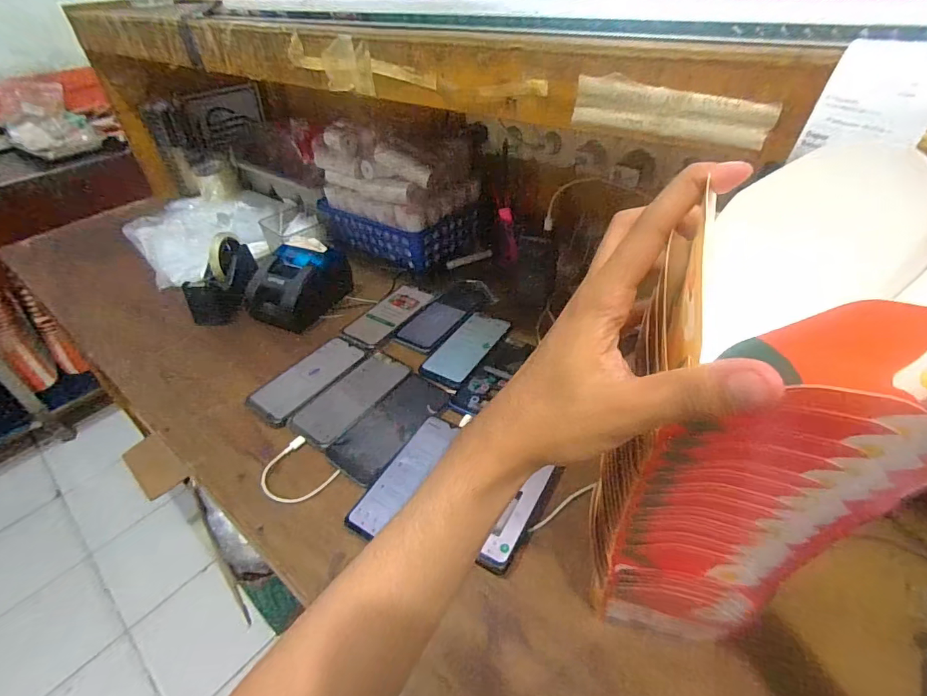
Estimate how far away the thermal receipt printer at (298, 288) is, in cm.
78.4
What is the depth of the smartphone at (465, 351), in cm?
68.7
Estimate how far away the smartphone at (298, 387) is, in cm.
66.4
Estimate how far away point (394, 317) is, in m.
0.765
